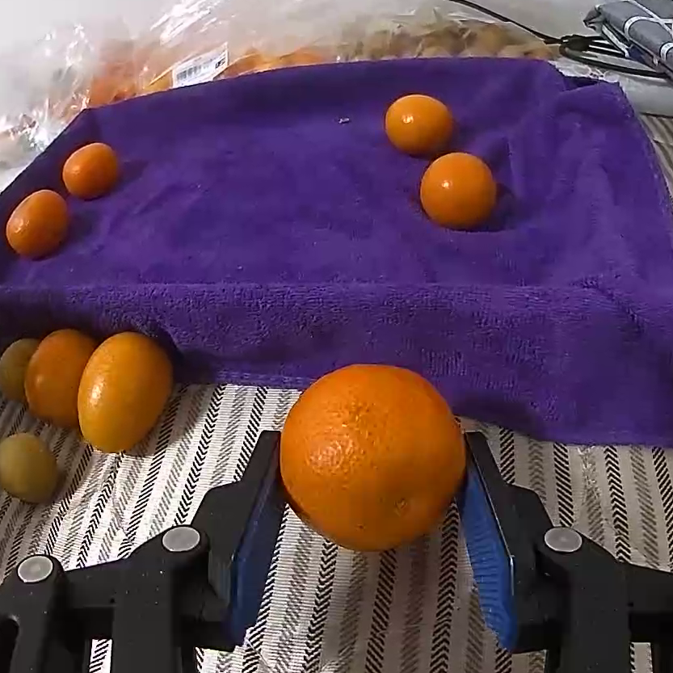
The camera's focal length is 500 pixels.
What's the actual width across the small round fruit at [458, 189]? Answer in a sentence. The physical width of the small round fruit at [458, 189] comes out to 0.030 m.
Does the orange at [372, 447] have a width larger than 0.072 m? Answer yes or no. no
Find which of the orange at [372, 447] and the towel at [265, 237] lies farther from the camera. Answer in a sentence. As for the orange at [372, 447] and the towel at [265, 237], the farther away is the towel.
